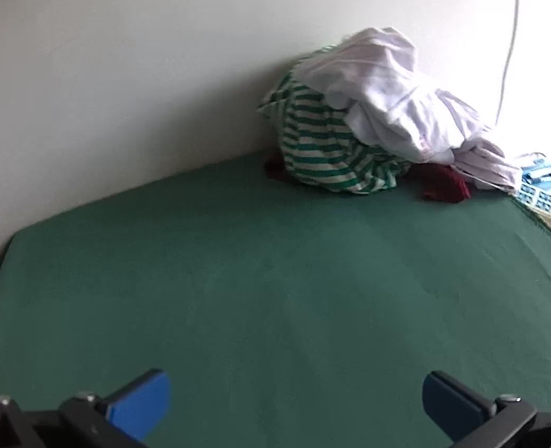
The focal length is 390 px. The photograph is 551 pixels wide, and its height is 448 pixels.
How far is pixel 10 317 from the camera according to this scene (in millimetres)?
406

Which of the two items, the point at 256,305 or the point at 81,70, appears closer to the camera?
the point at 256,305

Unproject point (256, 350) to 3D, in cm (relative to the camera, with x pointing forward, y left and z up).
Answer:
(32.6, 1.7, -10.9)

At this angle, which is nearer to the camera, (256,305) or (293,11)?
(256,305)

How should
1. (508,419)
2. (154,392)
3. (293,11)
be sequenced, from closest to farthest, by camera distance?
(508,419) < (154,392) < (293,11)

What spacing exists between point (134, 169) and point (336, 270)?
380 mm

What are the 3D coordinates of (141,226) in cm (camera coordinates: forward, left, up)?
(51.4, 18.4, 0.1)

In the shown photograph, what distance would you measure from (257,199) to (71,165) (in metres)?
0.31

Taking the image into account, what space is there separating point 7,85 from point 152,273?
38.0 centimetres

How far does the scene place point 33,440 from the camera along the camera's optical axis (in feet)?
0.21

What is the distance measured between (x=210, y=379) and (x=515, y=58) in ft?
2.72

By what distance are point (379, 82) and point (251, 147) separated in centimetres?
27.0

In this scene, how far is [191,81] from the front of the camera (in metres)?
0.55

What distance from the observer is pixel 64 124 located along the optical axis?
0.53 metres

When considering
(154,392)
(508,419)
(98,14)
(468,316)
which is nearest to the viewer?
(508,419)

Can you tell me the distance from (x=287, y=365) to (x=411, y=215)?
249 mm

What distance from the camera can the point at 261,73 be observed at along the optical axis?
57.5cm

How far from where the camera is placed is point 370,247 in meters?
0.42

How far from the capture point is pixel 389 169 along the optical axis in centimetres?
50.5

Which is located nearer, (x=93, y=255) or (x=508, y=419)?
(x=508, y=419)

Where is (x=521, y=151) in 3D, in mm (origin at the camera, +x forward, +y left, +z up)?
(813, -592, 203)

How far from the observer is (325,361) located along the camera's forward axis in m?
0.31

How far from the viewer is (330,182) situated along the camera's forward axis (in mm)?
501
